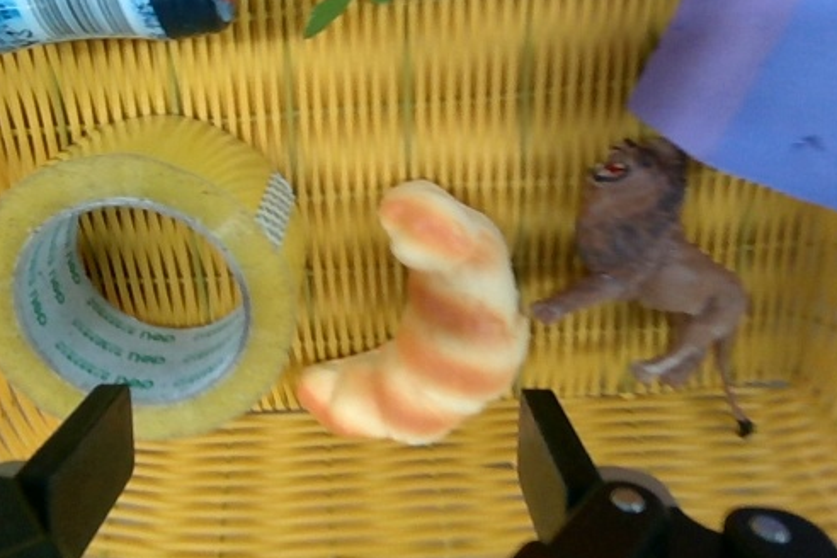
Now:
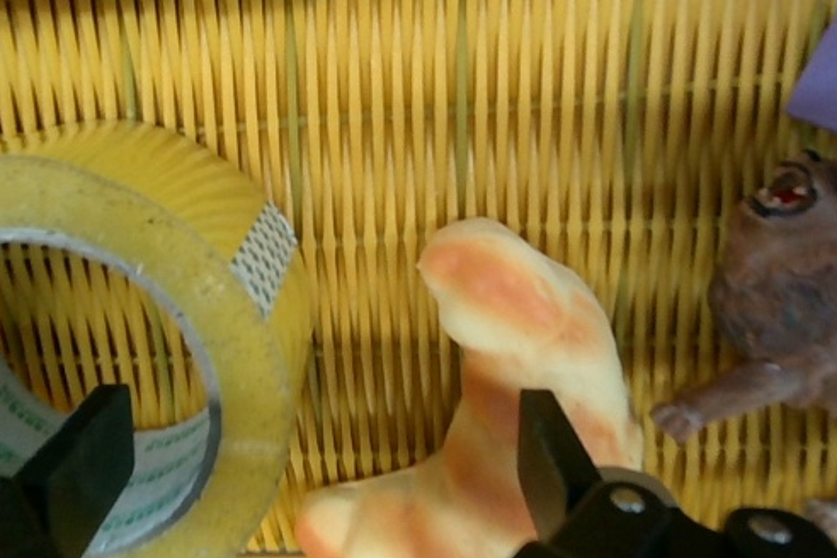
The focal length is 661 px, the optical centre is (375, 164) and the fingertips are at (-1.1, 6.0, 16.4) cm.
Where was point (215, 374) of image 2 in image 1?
[247, 286]
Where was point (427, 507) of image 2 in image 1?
[385, 371]
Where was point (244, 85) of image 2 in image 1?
[255, 90]
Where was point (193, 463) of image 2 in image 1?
[229, 344]
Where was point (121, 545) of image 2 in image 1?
[188, 393]
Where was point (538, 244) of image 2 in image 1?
[461, 196]
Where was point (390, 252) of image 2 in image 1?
[359, 202]
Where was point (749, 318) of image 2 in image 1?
[592, 246]
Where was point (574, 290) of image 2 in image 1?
[480, 228]
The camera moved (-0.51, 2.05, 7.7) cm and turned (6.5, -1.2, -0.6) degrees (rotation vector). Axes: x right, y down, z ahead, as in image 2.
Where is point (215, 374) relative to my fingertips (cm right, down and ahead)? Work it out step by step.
Match in image 1: (247, 286)
Lens distortion: small
Corrected for the turn = (247, 286) rotated by (-6.5, 1.2, 0.6) degrees = (256, 364)
Shift in x = 256 - 215 = 41 px
Pixels from centre = 256 - 375 = -119 px
Depth = (focal length * move right - pixels from centre * move ahead) / shift = (661 * (-0.51) - (-119) * 7.7) / 41 = (-337.11 - (-916.3)) / 41 = 579.19 / 41 = 14.1 cm
Right of the camera = (x - centre x) * depth / focal length = (215 - 375) * 14.1 / 661 = -3.4 cm
Down from the camera = (y - centre y) * depth / focal length = (374 - 164) * 14.1 / 661 = 4.5 cm
Offset = (right, down, depth) - fingertips = (-3.4, 4.5, 14.1) - (-1.1, 6.0, 16.4) = (-2.3, -1.5, -2.3) cm
Between the fingers? maybe
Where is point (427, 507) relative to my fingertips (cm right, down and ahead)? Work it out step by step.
Match in image 1: (385, 371)
Lens distortion: small
Corrected for the turn = (385, 371) rotated by (-6.5, 1.2, 0.6) degrees = (397, 457)
Shift in y = 457 - 507 = -50 px
Pixels from centre = 457 - 164 = 293 px
Depth = (focal length * move down - pixels from centre * move ahead) / shift = (661 * 2.05 - 293 * 7.7) / (-50) = (1355.05 - 2256.1) / (-50) = -901.05 / (-50) = 18.0 cm
Right of the camera ≈ 1.5 cm
Down from the camera ≈ 9.5 cm
Offset = (right, down, depth) - fingertips = (1.5, 9.5, 18.0) - (-1.1, 6.0, 16.4) = (2.6, 3.5, 1.6) cm
Between the fingers? no
